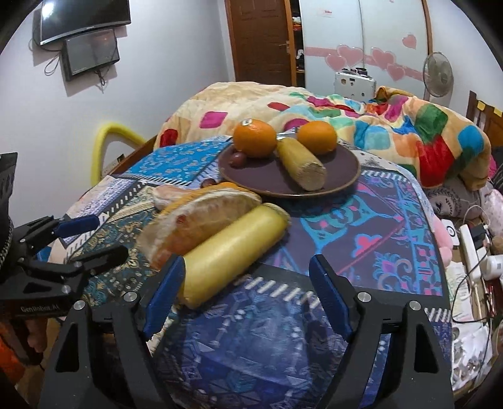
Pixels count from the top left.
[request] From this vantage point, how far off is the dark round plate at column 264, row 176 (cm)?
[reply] 24.3
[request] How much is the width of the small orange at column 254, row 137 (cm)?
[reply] 6.0
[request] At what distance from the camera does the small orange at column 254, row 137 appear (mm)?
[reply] 248
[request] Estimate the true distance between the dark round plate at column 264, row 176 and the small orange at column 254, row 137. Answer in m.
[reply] 0.057
